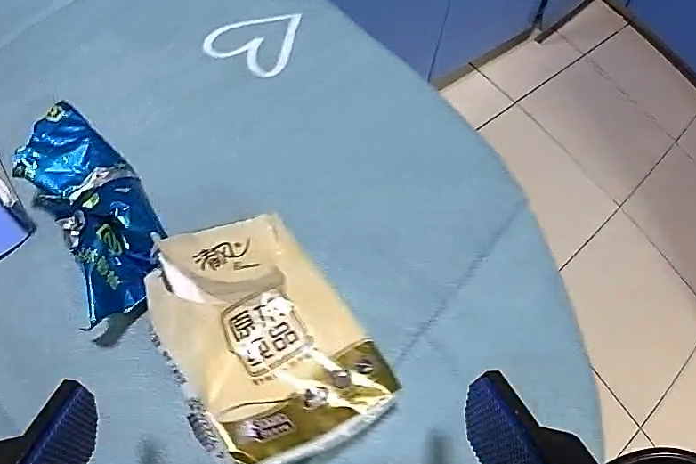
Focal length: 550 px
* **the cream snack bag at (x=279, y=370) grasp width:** 5 cm
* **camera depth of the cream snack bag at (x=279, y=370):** 15 cm
